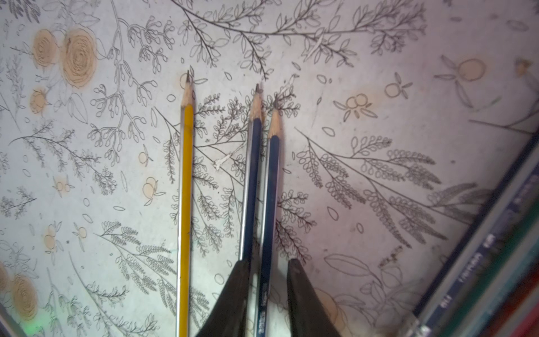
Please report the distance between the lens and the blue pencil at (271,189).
9.7 cm
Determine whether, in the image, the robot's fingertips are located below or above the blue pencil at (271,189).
below
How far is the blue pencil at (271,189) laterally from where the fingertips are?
0.2 cm right
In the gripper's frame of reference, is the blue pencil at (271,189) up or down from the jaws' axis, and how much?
3.4 cm up
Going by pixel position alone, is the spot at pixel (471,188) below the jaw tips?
no
